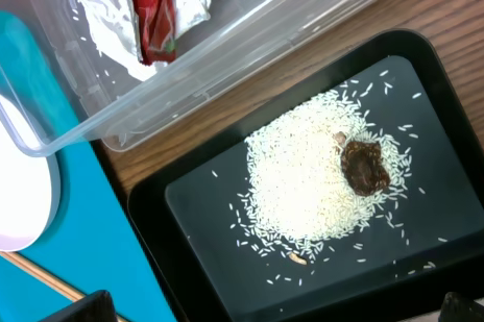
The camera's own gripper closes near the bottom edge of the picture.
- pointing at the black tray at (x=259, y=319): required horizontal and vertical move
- Left: 0.7 inches, down: 7.3 inches
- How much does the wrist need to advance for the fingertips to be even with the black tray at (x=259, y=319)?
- 6.9 inches
